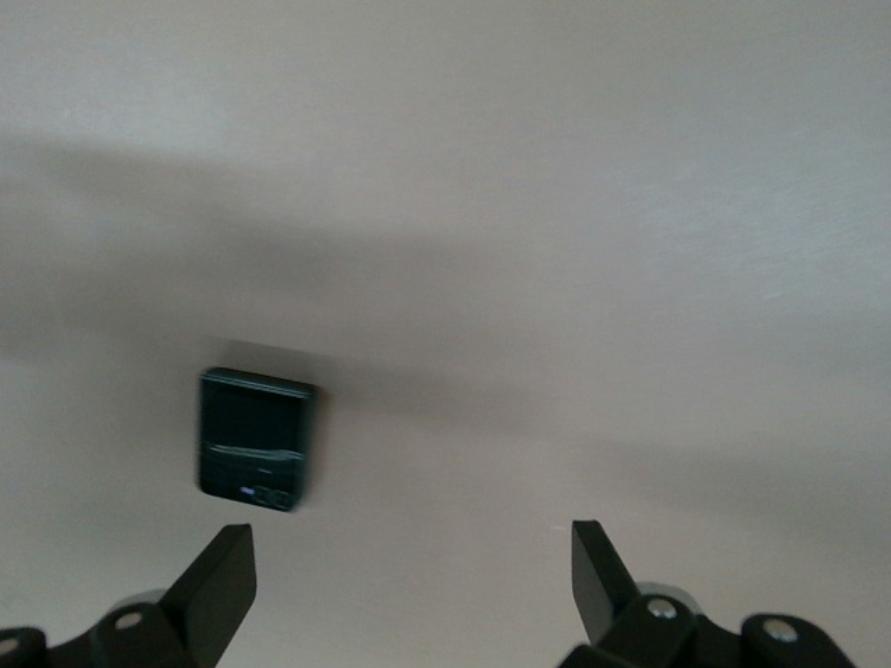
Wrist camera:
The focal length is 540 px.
How wide must the gripper open to fit around the phone? Give it in millimetres.
=> 72 mm.
